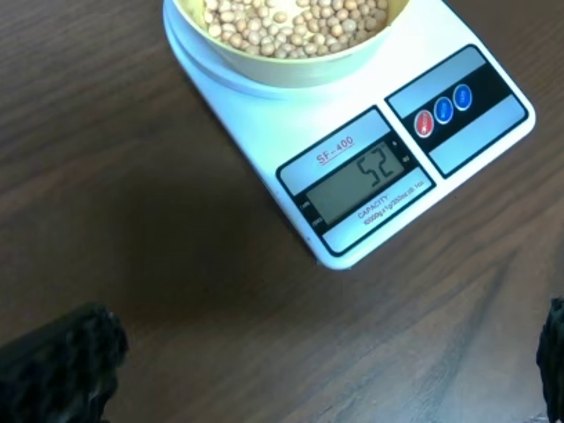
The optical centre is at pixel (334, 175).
Prompt: Along the camera axes (x right, y down, z forward), how far is the display from the camera in each direction? Give signed values in metres.
Response: (0.021, -0.003, 0.239)

